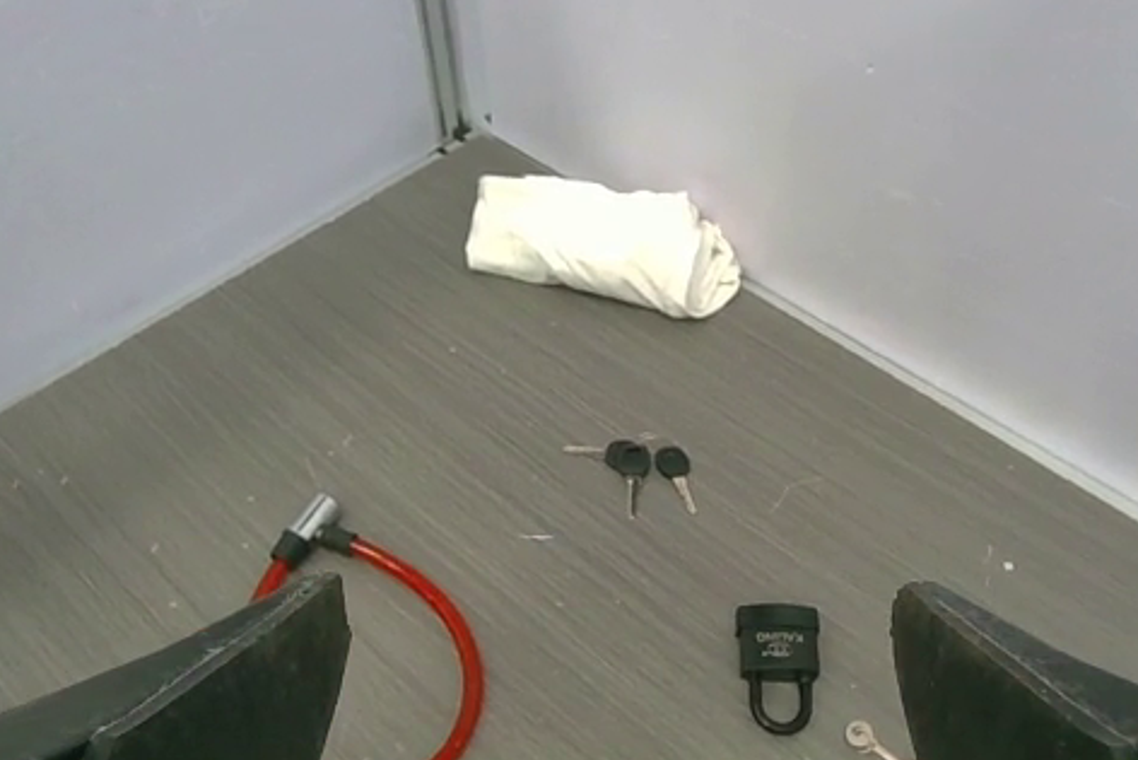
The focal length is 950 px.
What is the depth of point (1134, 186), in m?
0.615
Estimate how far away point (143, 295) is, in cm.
91.0
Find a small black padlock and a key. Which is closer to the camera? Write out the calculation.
Small black padlock: pixel (775, 630), depth ≈ 65.0 cm
Key: pixel (673, 462), depth ≈ 76.4 cm
Compare the depths: 65.0 < 76.4
Closer: small black padlock
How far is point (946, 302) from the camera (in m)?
0.773
